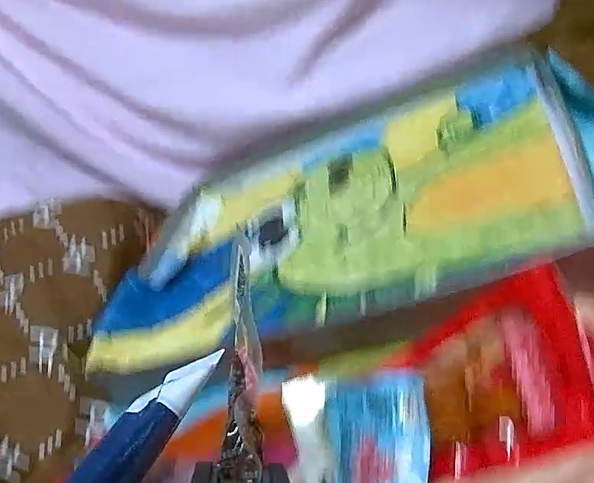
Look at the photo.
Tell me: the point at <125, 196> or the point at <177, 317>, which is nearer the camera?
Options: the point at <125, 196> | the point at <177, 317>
the point at <177, 317>
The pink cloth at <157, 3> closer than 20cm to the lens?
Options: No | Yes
No
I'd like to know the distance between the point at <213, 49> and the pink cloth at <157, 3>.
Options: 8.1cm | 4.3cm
8.1cm
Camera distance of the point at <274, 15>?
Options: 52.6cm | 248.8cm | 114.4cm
52.6cm
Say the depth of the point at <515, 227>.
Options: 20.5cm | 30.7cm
30.7cm
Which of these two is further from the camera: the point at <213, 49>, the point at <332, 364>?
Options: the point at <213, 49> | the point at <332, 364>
the point at <213, 49>
